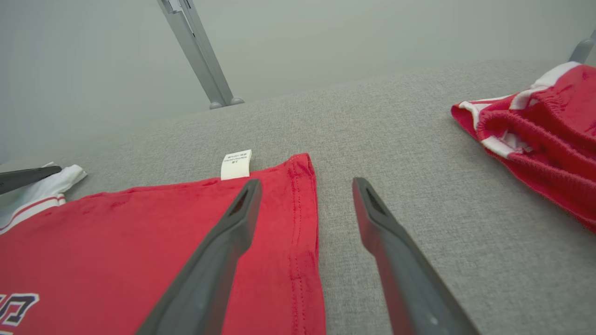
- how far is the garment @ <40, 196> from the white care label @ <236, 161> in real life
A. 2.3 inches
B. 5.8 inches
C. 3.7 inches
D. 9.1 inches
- D
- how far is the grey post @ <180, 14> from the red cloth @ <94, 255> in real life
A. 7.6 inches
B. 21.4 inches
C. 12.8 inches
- B
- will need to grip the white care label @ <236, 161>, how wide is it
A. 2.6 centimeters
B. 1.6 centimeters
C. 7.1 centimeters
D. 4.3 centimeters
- A
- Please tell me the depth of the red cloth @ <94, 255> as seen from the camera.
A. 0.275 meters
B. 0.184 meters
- B
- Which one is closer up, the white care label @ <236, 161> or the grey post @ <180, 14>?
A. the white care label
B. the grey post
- A
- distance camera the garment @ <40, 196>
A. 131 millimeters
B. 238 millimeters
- B
